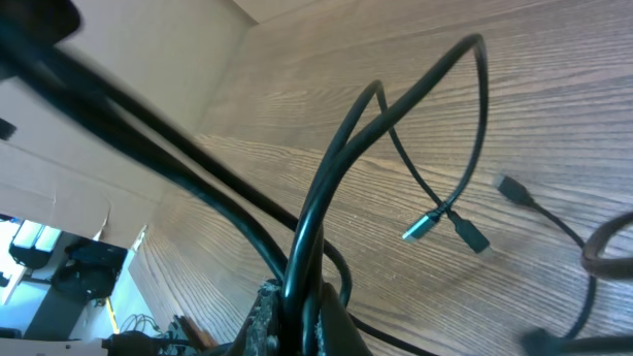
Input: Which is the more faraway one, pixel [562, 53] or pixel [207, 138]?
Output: pixel [207, 138]
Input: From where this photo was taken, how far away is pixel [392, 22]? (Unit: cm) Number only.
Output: 55.3
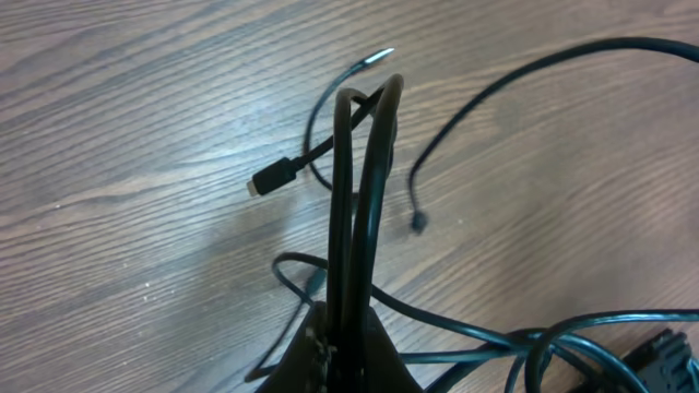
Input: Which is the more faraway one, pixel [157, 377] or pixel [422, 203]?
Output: pixel [422, 203]
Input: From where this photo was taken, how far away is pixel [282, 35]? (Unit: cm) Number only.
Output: 31.2
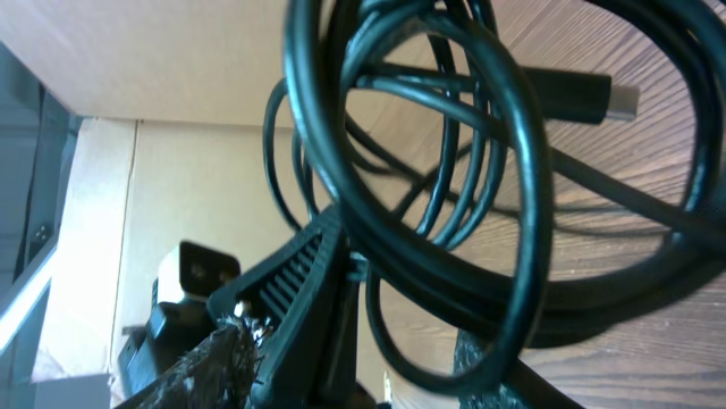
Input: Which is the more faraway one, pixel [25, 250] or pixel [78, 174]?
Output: pixel [25, 250]
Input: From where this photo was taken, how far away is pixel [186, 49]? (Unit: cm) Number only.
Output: 71.8
